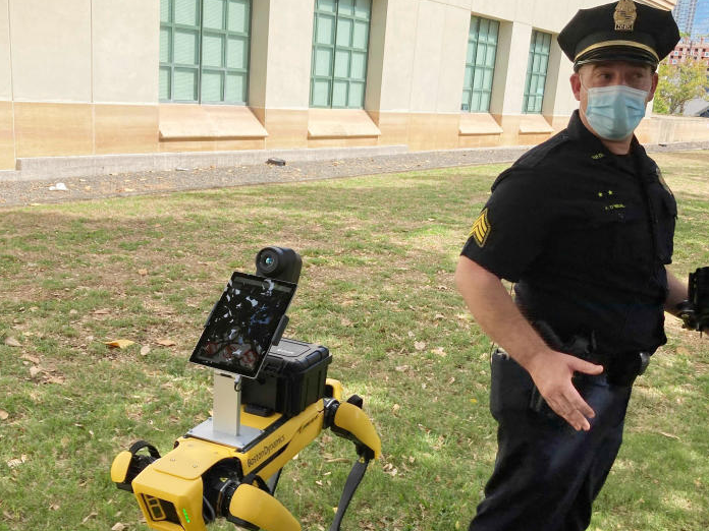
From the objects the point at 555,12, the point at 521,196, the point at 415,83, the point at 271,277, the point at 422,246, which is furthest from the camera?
the point at 555,12

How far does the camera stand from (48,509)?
3.42 m

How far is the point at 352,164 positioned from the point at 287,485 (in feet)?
47.5

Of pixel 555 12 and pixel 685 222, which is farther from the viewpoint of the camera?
pixel 555 12

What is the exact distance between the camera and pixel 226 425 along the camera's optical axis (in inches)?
98.0

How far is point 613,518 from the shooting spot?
365cm

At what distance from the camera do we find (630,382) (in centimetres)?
239

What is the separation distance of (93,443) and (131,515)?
0.72 meters

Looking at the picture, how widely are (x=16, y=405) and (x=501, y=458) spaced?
314 cm

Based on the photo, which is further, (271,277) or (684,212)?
(684,212)

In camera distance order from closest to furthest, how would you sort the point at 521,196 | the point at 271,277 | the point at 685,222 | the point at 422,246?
the point at 521,196, the point at 271,277, the point at 422,246, the point at 685,222

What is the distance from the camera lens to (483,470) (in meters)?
4.04

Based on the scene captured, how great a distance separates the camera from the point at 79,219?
9.27 m

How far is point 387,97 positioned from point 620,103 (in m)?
18.2

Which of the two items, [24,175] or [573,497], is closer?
[573,497]

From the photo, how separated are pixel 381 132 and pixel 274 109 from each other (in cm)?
404

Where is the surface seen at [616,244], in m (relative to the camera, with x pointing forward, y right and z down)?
(2.25, 0.81, -0.06)

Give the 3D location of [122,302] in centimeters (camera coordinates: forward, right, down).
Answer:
(624, -193, 31)

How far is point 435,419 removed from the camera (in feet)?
15.2

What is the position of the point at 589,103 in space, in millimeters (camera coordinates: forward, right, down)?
(2339, 741, -512)

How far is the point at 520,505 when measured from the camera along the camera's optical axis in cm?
233

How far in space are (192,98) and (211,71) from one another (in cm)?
74

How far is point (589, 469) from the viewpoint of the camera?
8.64 feet
